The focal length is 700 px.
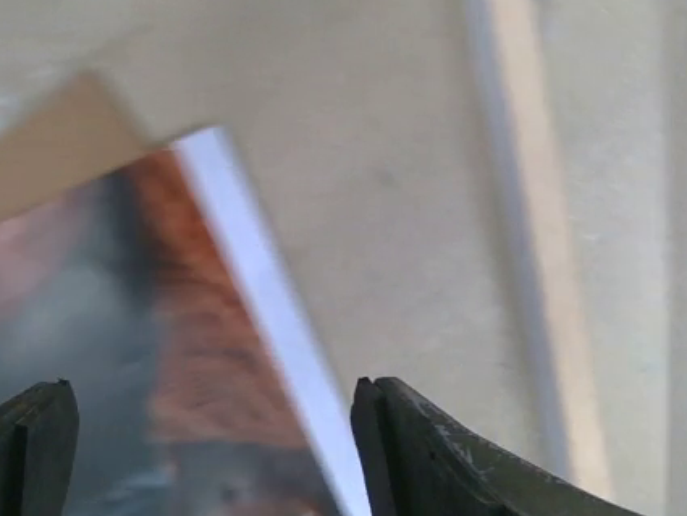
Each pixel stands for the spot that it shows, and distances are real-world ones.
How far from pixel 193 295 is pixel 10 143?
0.084 metres

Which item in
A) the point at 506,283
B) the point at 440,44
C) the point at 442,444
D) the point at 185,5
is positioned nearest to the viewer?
the point at 442,444

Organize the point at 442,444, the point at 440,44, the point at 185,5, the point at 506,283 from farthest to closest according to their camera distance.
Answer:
the point at 506,283, the point at 440,44, the point at 185,5, the point at 442,444

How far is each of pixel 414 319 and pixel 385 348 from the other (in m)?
0.016

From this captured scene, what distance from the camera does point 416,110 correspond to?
262mm

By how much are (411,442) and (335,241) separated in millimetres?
154

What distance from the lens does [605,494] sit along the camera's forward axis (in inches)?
12.09

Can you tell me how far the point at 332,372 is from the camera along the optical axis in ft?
0.890

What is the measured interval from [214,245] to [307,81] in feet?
0.222

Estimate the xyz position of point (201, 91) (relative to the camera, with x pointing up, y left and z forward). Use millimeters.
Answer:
(59, 51, 244)

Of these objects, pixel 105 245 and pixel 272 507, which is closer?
pixel 105 245

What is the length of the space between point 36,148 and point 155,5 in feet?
0.213

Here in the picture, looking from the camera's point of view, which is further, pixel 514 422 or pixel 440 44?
pixel 514 422

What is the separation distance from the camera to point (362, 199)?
263 mm

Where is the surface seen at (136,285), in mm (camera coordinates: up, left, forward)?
(-10, 76, 248)

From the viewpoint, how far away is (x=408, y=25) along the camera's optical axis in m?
0.256

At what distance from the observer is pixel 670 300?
0.297m

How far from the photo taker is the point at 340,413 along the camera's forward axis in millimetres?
273

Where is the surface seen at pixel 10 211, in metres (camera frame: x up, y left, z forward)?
(0.017, 0.119, 0.236)

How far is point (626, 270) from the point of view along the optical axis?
0.291 metres

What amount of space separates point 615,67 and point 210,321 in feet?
0.585

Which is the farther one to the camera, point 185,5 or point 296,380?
point 296,380

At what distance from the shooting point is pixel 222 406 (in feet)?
0.862
